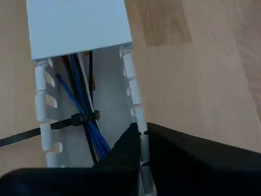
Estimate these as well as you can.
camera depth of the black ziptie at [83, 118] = 12 centimeters
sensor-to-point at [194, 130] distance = 14 centimeters
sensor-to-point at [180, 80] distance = 15 centimeters
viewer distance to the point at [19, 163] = 12 centimeters
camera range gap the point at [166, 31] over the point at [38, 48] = 7 centimeters
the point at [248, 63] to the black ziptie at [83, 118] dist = 15 centimeters
